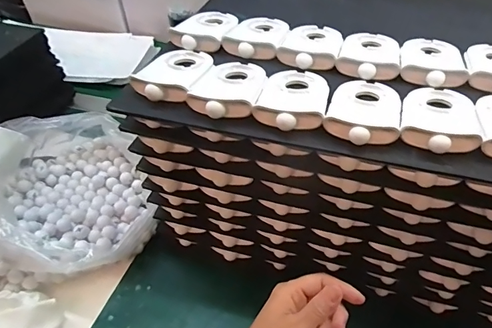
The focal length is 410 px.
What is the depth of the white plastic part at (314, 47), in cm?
41.2
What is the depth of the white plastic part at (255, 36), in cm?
43.0
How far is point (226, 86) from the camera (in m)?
0.354
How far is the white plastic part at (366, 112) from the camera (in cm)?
33.9
